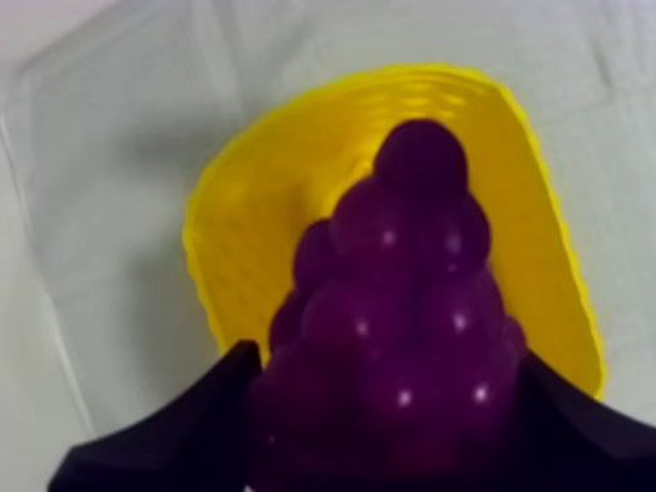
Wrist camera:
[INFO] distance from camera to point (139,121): 40 centimeters
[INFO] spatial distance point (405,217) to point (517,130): 16 centimeters
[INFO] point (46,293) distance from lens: 44 centimeters
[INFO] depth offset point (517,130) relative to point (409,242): 13 centimeters
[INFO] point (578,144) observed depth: 32 centimeters
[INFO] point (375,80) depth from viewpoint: 25 centimeters
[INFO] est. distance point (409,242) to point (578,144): 28 centimeters
